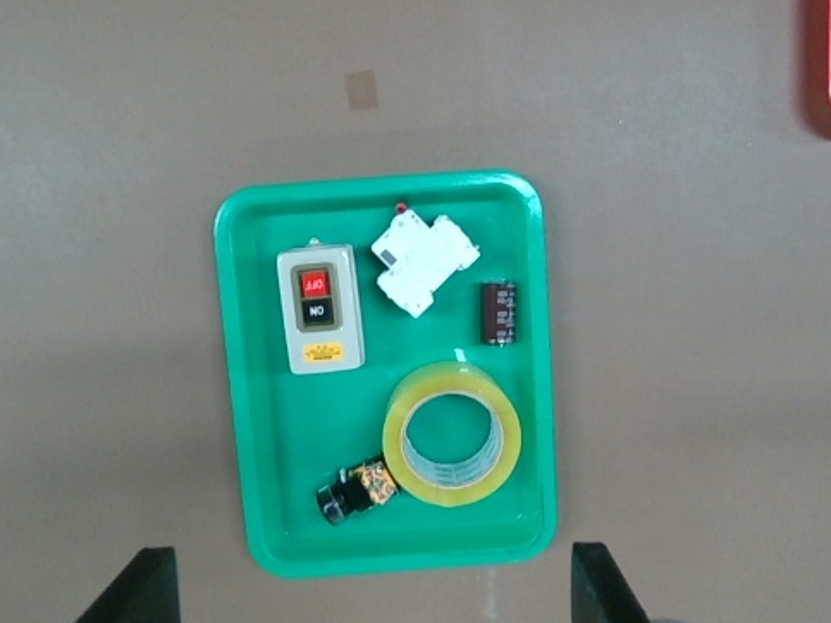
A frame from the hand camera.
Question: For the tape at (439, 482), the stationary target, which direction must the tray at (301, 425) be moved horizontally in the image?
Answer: Right.

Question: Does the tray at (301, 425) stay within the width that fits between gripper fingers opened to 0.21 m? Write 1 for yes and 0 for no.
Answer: 0

